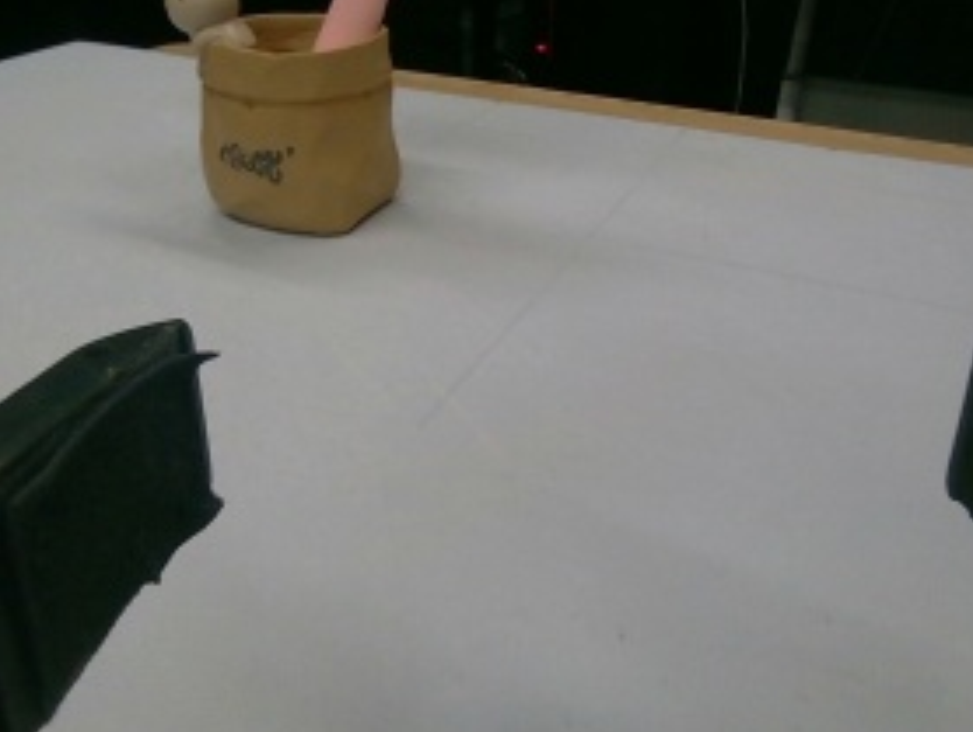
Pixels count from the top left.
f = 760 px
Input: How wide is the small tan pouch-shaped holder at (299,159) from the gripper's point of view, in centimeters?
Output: 7.5 centimeters.
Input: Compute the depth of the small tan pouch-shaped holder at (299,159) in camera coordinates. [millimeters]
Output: 301 millimeters.
